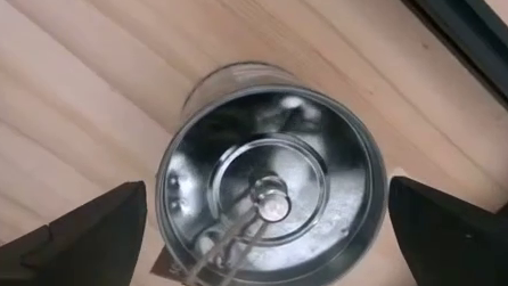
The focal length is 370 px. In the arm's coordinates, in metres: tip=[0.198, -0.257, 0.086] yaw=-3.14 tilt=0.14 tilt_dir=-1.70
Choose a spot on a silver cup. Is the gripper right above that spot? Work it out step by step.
Silver cup: pixel (267, 196)
Spot straight below the gripper: (267, 179)
Gap right in the picture ≈ -0.001 m
Gap up in the picture ≈ -0.005 m
Picture right, in the arm's axes = (cos(yaw), sin(yaw)) = (cos(-3.14), sin(-3.14)) = (-1.000, -0.002)
Picture up, in the arm's axes = (-sin(yaw), cos(yaw)) = (0.002, -1.000)
Move = gap right × picture right + gap up × picture up = -0.001 × (-1.000, -0.002) + (-0.005) × (0.002, -1.000) = (0.001, 0.005) m
New position = tip + move = (0.198, -0.257) + (0.001, 0.005) = (0.199, -0.252) m
Length of the move = √(0.001² + 0.005²) = 0.005 m
Lined up (within 0.02 m)? 0.005 < 0.02, so yes
